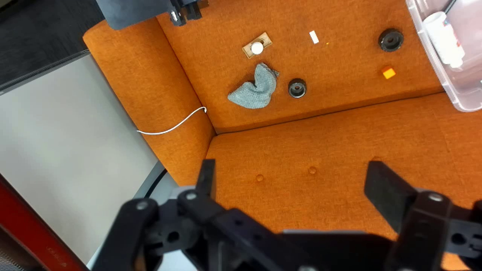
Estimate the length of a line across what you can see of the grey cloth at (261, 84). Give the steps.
True span ≈ 16.5 cm
Endpoints: (241, 106), (275, 71)
Span in pixels = √((275 − 241)² + (106 − 71)²) = 49 px
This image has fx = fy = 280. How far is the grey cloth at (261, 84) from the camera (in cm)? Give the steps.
Depth = focal length × true span / span in pixels = 280 × 16.5 / 49 = 94.3 cm
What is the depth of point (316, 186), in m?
0.83
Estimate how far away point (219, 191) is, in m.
0.95
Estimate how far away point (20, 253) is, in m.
0.42
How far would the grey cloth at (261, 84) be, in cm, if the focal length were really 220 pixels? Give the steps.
Depth = focal length × true span / span in pixels = 220 × 16.5 / 49 = 74.1 cm
